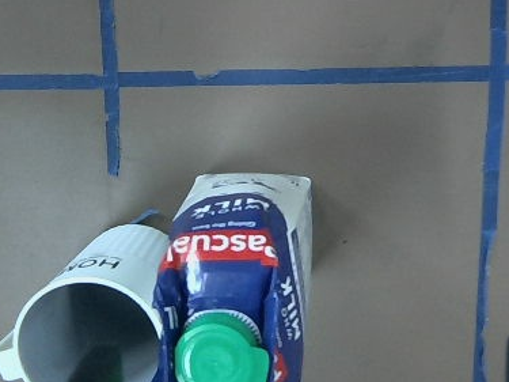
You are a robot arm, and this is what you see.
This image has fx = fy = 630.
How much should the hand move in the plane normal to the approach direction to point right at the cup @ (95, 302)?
12cm to the left, 9cm down
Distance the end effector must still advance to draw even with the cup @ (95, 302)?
25cm
